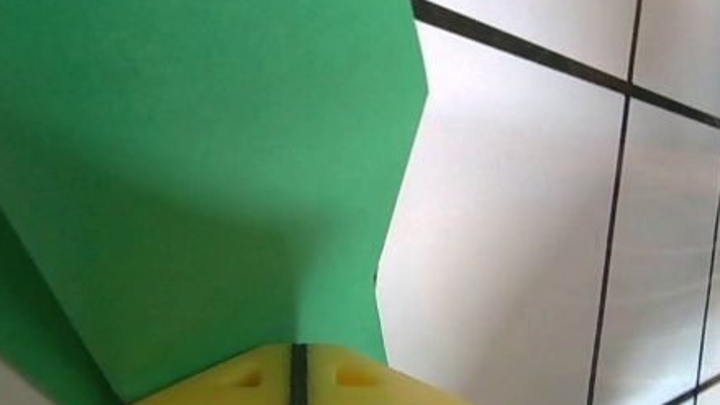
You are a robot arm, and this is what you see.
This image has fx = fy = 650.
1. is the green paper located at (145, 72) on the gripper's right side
no
